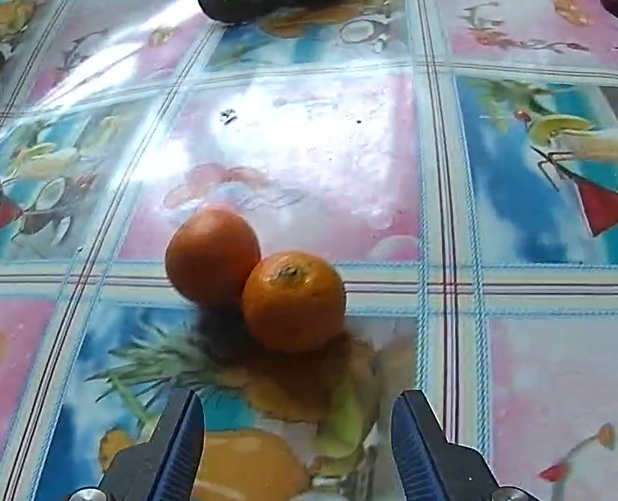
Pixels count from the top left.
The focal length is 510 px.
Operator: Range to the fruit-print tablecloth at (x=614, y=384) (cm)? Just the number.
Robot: 14.0
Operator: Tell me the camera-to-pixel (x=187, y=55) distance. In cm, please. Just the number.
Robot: 31.8
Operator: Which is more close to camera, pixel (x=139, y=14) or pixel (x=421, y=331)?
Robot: pixel (x=421, y=331)
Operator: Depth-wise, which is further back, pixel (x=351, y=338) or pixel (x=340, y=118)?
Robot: pixel (x=340, y=118)
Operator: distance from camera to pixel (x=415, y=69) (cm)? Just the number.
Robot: 26.2
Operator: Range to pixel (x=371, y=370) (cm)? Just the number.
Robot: 16.1
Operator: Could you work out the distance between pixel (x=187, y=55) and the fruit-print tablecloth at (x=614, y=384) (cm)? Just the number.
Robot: 30.9
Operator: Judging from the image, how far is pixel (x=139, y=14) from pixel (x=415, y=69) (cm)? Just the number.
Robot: 24.7
